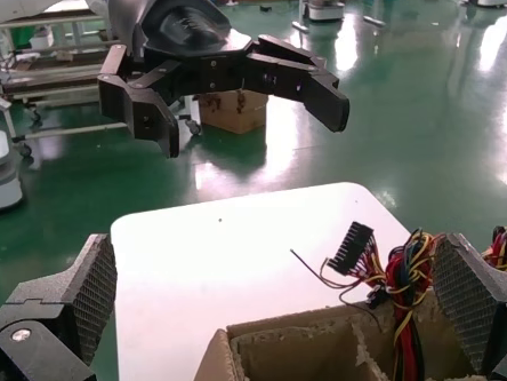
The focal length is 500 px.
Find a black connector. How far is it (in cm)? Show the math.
Pixel: (357, 238)
Endpoints: (337, 272), (365, 226)
Span in the image = √((365 − 337)² + (272 − 226)²) = 54 px
Real span ≈ 4.9 cm
Depth = focal length × real span ÷ span in the image = 500 × 4.9 ÷ 54 = 45.4 cm
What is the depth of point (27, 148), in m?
2.931
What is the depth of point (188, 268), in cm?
88.7
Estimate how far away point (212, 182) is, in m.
2.620
